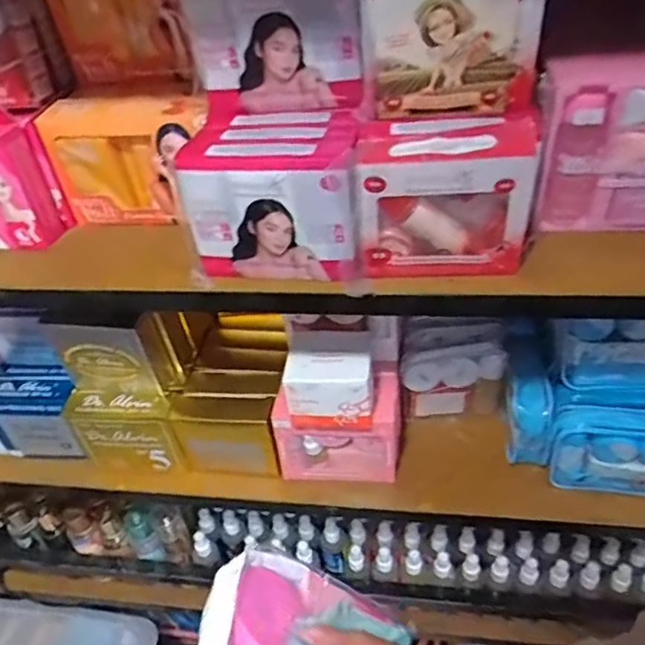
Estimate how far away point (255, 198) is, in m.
0.459
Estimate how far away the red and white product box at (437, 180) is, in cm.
47.6
